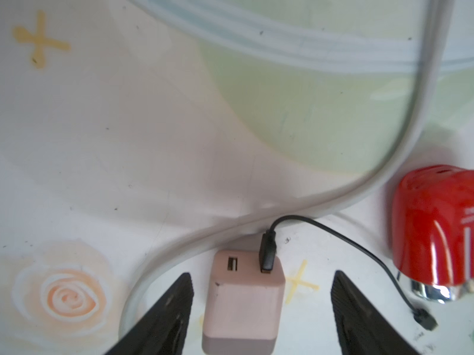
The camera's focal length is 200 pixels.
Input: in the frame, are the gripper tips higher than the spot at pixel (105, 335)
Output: Yes.
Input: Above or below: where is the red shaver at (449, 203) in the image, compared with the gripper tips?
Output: Above.
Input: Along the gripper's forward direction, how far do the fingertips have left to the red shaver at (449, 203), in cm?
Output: 2.4cm.
